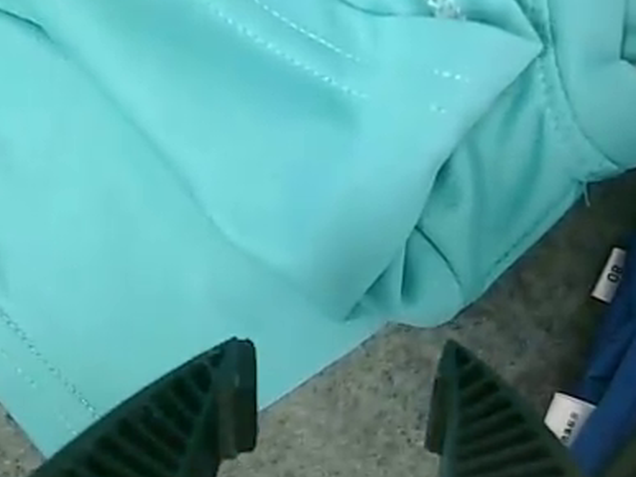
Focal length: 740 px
camera depth of pixel (497, 263)	176 mm
pixel (383, 163) z distance from camera	155 mm
pixel (175, 451) distance from lens	102 mm
